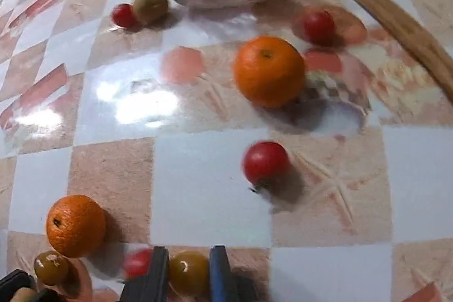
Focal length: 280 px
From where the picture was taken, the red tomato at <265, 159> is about 12.1 centimeters away.
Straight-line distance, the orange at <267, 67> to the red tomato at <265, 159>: 4.4 centimeters.
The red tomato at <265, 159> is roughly 2.2 centimeters across.
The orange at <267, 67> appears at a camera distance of 11.9 centimeters.
